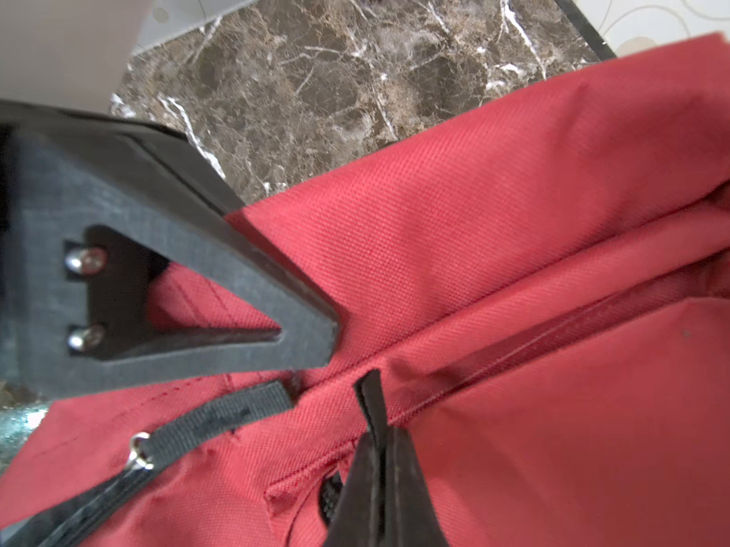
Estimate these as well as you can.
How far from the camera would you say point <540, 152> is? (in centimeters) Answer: 8.1
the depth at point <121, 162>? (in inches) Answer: 3.1
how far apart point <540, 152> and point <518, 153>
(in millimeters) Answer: 6
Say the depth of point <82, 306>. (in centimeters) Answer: 8.2
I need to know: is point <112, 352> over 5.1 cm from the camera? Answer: yes
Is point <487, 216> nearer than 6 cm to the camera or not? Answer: no
